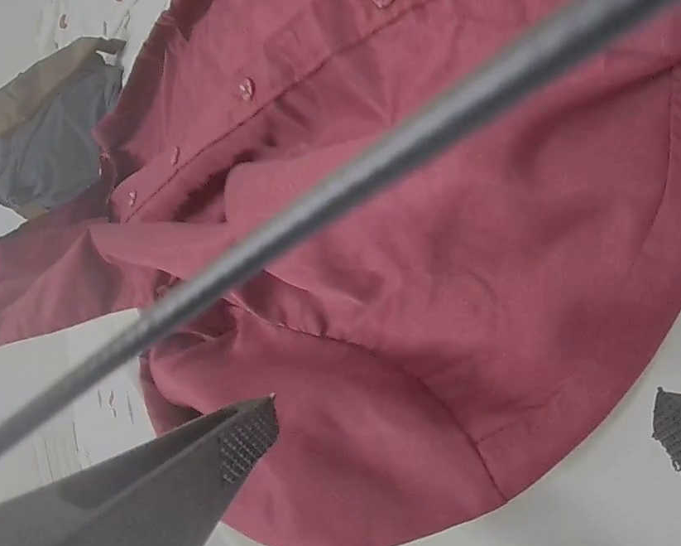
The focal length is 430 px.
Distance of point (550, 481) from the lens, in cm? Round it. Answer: 13 centimetres.
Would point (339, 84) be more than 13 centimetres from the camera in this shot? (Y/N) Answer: Y.
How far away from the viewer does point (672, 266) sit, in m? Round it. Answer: 0.09 metres.
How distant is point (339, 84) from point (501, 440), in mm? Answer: 162 millimetres.
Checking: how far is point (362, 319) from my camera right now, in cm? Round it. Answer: 18 centimetres.
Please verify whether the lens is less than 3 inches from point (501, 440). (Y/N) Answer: N.
